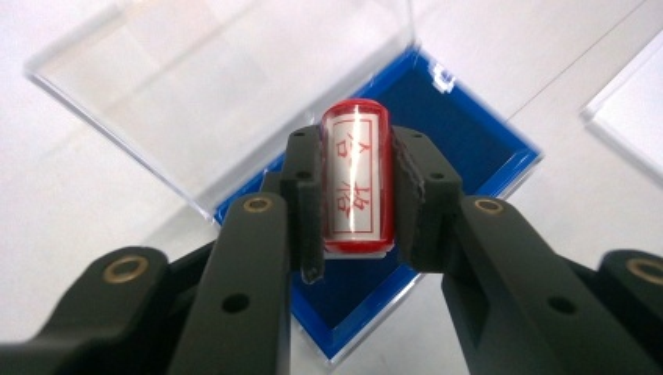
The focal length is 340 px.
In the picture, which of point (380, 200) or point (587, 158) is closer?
point (380, 200)

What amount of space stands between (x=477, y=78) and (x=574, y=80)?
0.171 feet

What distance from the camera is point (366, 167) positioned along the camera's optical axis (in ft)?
0.336

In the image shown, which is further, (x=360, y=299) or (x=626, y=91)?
(x=626, y=91)

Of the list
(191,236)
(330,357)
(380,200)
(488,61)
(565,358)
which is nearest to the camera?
(565,358)

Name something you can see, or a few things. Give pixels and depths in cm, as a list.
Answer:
- blue-lined case [460,147]: 16.1 cm
- small red cylindrical stamp [355,183]: 10.2 cm

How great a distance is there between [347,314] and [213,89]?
0.141m

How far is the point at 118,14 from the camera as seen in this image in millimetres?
211

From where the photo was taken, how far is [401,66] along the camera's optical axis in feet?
0.563

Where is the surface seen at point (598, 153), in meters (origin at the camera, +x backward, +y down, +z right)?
(-0.172, -0.017, 0.136)

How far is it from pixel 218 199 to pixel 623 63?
0.231m

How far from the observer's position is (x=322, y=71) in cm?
19.2

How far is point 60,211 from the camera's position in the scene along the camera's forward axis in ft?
0.575

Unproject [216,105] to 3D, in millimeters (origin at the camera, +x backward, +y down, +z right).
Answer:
(-189, -46, -64)

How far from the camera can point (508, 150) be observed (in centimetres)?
15.9

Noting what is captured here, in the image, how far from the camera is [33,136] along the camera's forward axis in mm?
188

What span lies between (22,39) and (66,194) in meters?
0.111

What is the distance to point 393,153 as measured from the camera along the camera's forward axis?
109 millimetres
